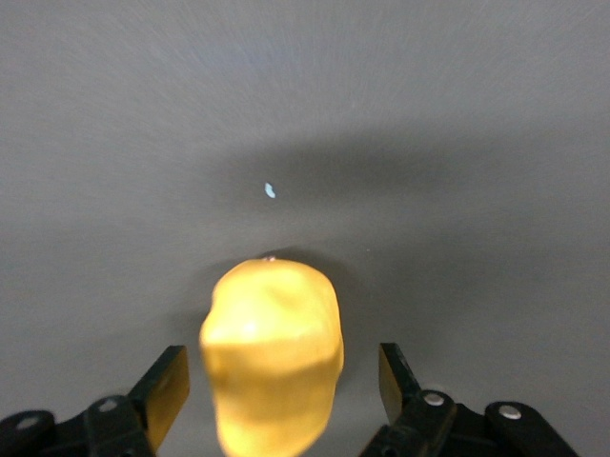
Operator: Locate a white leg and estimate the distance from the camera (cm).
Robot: I'd need a view that shows the white leg, and this one doesn't.
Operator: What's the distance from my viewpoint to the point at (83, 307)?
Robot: 16.5 centimeters.
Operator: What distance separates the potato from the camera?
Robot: 13.5 centimeters from the camera.
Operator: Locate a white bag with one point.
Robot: I don't see a white bag.
